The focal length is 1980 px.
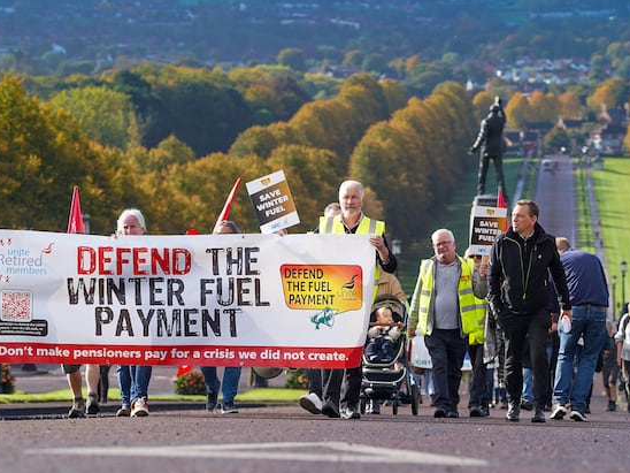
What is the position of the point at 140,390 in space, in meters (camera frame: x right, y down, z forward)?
(-1.72, 1.52, 19.60)

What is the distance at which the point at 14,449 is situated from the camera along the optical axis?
495 inches

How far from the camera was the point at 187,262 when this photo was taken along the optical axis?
1918 cm

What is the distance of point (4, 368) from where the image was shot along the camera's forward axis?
35889mm

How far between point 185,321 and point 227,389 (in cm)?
325

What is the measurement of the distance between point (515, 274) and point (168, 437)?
231 inches

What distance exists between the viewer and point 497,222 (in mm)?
24678

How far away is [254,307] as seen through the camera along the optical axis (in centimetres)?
1898

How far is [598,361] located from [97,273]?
8512 mm

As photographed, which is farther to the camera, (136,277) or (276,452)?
(136,277)

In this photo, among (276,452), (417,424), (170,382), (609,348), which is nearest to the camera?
(276,452)

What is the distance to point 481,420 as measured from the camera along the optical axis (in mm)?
19940

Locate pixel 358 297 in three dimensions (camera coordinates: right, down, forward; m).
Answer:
(0.41, 0.58, 18.91)

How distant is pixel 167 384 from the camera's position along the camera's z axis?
4735 cm

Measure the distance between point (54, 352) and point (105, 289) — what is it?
0.79 m

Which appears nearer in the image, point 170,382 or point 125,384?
point 125,384

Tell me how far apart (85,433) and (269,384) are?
35.5 metres

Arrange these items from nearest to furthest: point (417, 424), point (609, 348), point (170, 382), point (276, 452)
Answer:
point (276, 452), point (417, 424), point (609, 348), point (170, 382)

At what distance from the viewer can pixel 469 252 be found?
2414 centimetres

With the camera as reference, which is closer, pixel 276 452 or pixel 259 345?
pixel 276 452

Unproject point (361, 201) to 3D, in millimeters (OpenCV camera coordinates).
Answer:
(452, -335, 19239)

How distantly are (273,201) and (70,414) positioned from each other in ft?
13.2

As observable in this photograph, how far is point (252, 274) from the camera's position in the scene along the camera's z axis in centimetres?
1906
